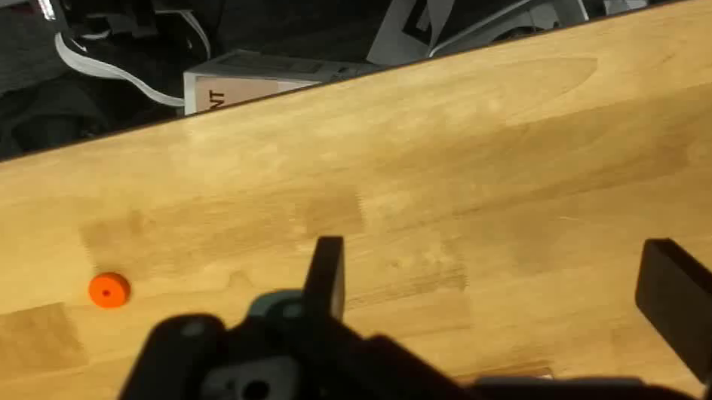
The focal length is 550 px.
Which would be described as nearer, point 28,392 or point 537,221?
point 537,221

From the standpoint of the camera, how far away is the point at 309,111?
48.6 centimetres

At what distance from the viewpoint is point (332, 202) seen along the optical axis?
516 mm

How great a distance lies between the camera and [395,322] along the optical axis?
55.7 centimetres

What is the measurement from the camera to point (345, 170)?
0.504 m

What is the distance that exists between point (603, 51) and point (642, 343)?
0.983 ft

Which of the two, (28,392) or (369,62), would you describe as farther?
(369,62)

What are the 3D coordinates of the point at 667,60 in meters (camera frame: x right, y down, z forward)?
(0.259, -0.116, 0.446)

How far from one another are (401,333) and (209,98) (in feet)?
1.855

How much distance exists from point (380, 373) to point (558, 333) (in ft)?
1.682

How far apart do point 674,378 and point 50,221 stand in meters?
0.642

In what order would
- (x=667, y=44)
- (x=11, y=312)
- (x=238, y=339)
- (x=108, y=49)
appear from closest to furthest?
(x=238, y=339), (x=667, y=44), (x=11, y=312), (x=108, y=49)

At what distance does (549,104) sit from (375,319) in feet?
0.873

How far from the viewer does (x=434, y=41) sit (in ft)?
3.763

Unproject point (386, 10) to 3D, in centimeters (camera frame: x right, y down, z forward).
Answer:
(6.4, -39.2, 113.9)

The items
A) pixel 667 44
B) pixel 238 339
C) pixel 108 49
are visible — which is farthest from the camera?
pixel 108 49

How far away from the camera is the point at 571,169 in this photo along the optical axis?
0.486 metres

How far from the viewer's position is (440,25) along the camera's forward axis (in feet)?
3.727

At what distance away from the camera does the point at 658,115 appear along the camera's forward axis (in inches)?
18.23

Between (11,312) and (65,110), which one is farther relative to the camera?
(65,110)

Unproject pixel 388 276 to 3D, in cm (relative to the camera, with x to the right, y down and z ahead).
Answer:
(3.2, 7.5, 53.9)

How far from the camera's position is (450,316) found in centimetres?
55.0

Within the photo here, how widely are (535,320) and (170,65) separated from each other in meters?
0.844
